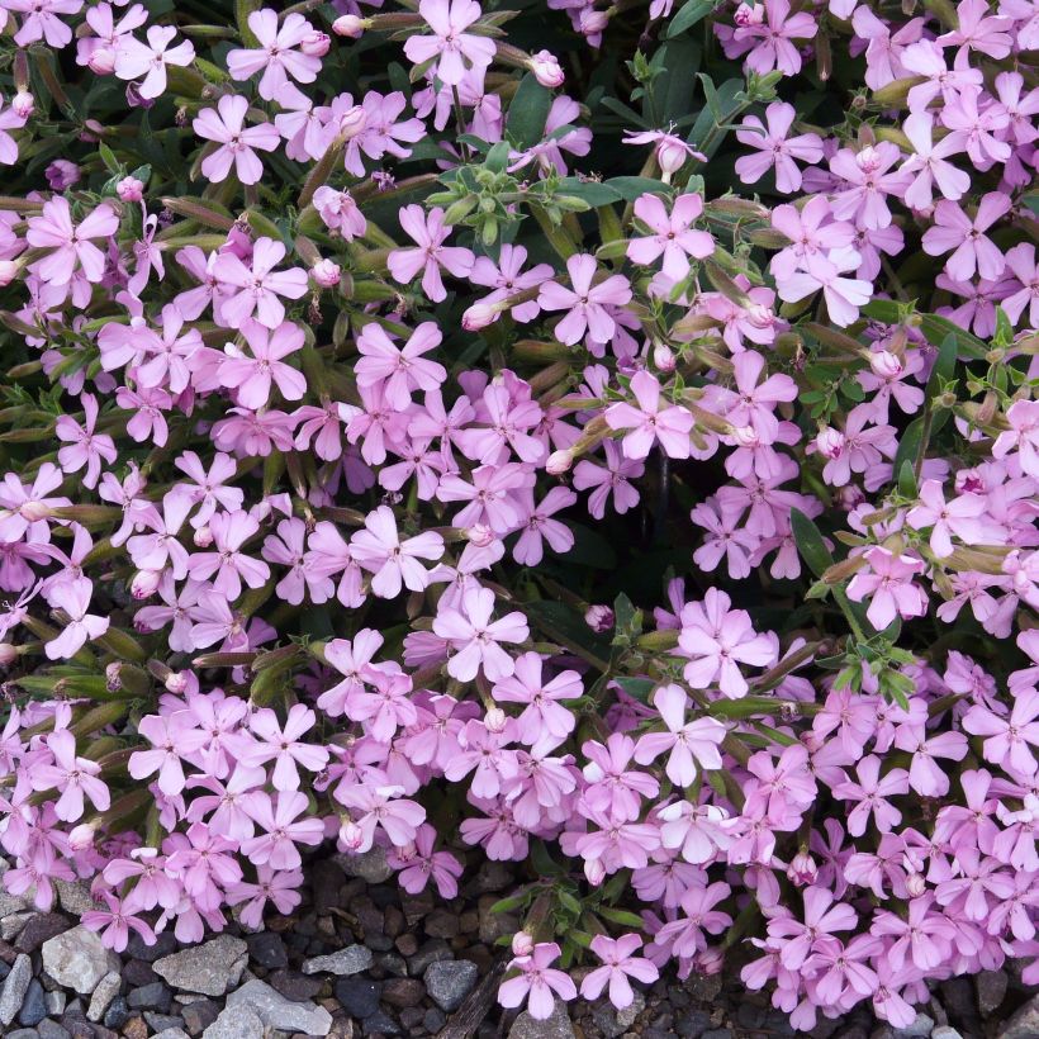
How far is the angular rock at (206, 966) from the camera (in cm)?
80.6
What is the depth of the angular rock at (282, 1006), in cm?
79.7
